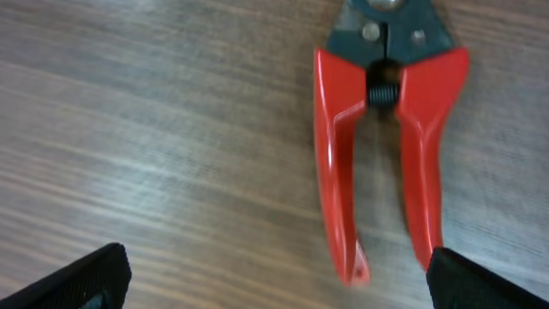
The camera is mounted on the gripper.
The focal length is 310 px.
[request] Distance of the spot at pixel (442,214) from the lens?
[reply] 129mm
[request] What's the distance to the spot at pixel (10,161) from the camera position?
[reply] 168mm
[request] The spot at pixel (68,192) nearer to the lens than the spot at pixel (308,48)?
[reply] no
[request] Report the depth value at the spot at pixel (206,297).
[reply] 171mm
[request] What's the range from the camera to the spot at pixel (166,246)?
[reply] 165mm
